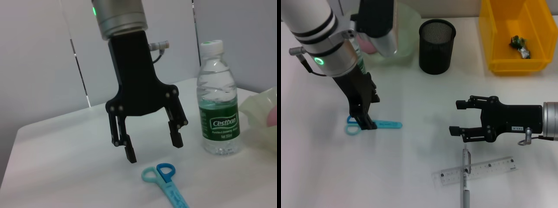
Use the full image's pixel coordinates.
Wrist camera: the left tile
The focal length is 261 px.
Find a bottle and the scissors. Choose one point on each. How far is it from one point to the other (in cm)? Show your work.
Bottle: pixel (218, 108), depth ≈ 39.1 cm
Scissors: pixel (166, 184), depth ≈ 36.9 cm
Gap across the image ≈ 13.2 cm
Depth gap = 39.1 − 36.9 = 2.2 cm
Total distance = √(gap across the image² + depth gap²) = √(13.2² + 2.2²) = 13.4 cm
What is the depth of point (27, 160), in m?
0.550
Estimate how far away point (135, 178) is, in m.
0.409
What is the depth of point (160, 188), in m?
0.374
